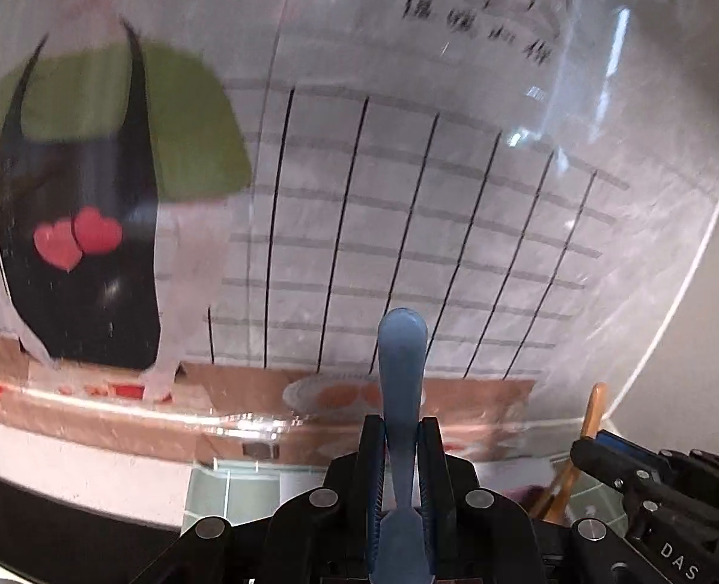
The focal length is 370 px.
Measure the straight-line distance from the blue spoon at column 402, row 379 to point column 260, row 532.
2.0 in
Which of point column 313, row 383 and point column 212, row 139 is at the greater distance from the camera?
point column 313, row 383
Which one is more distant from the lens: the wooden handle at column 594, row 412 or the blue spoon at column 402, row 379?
the wooden handle
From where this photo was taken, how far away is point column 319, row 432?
11.8 in
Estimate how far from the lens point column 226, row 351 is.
10.1 in
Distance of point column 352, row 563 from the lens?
2.2 in
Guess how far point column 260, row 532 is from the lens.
2.5 in
